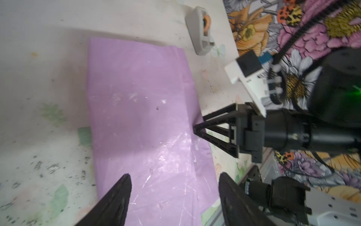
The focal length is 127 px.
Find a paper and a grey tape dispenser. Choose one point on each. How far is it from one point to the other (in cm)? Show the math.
Paper: at (136, 107), depth ≈ 18.1 cm
Grey tape dispenser: at (201, 29), depth ≈ 37.1 cm
Offset across the image ≈ 25.1 cm
Depth offset = 37.1 - 18.1 = 19.0 cm
Total distance = √(offset across the image² + depth offset²) = √(25.1² + 19.0²) = 31.5 cm
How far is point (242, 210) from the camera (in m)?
0.064
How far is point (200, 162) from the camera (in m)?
0.223
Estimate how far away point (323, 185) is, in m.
0.516
